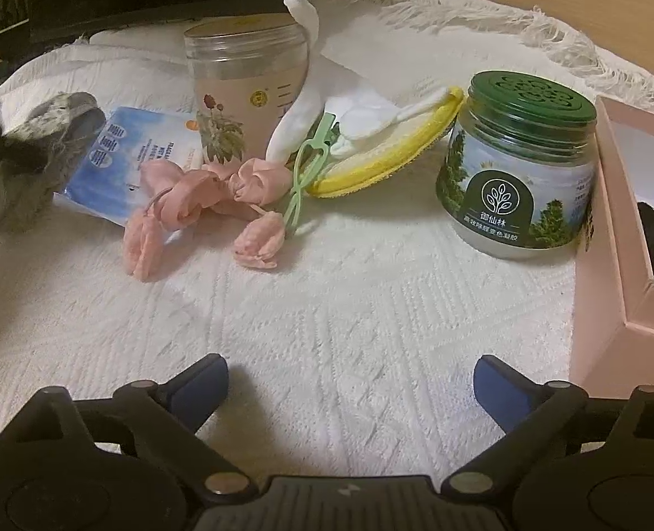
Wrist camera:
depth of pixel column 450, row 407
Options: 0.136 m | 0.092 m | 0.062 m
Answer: 0.136 m
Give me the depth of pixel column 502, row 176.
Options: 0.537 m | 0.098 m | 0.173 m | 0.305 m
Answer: 0.173 m
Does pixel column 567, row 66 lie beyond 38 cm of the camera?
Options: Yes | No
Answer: No
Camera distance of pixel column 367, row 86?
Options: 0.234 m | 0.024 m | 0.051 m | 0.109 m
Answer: 0.234 m
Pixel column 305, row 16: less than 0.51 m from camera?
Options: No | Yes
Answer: Yes
